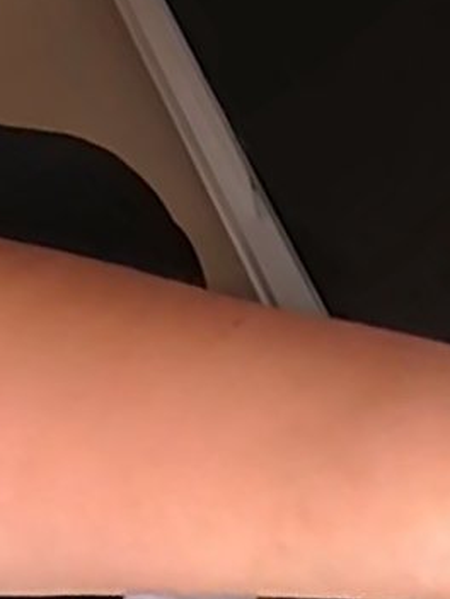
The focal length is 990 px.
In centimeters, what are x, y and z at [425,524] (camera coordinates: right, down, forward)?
(3.6, 4.0, 17.7)

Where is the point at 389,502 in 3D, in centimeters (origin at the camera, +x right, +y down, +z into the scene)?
(3.0, 3.6, 18.1)

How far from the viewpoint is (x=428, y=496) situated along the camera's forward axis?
178mm

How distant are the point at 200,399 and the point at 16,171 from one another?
197mm

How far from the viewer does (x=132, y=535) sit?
0.683 ft

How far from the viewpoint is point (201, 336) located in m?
0.210

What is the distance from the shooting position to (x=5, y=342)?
222 millimetres

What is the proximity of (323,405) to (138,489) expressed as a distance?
0.133 feet

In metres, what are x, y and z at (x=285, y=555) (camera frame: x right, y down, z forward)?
(0.012, 0.048, 0.194)

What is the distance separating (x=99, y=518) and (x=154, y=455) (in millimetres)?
19

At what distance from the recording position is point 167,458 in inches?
7.90

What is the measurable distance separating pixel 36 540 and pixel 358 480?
3.05 inches

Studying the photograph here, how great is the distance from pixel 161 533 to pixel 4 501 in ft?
0.120

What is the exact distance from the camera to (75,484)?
0.687 ft

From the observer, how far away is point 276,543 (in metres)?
0.194

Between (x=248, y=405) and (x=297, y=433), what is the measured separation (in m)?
0.012

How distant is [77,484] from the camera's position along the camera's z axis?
8.24 inches

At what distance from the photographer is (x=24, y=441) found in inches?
8.46
